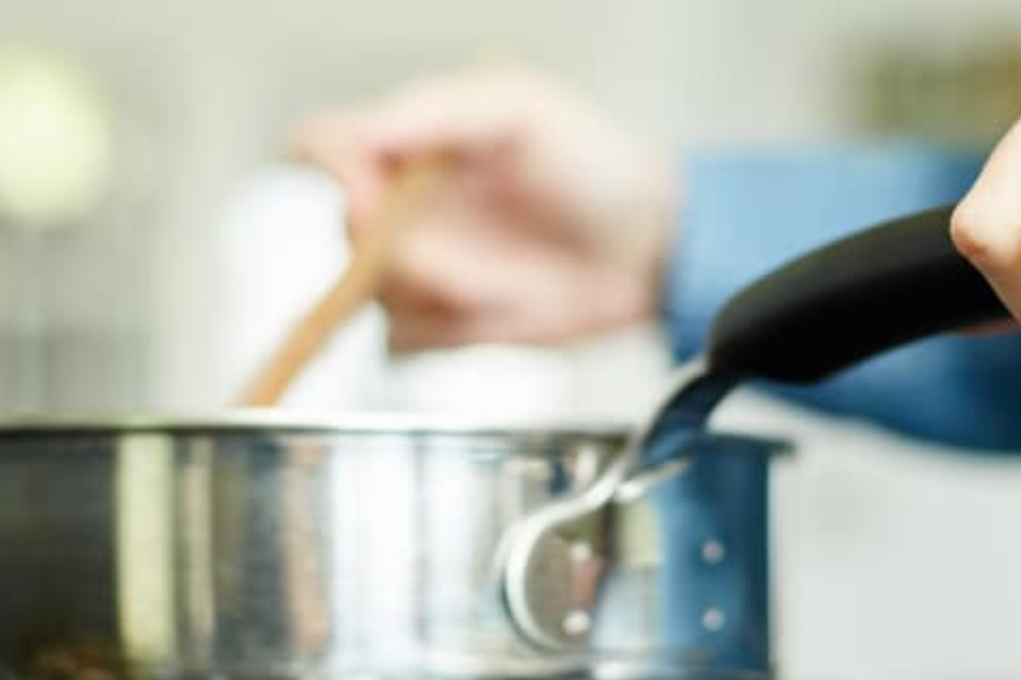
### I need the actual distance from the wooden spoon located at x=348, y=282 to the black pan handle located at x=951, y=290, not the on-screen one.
32.0 cm.

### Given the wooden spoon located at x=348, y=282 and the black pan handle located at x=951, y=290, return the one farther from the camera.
The wooden spoon.

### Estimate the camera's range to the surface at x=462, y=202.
116.6 cm.

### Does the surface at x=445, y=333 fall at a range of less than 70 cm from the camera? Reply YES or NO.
NO.

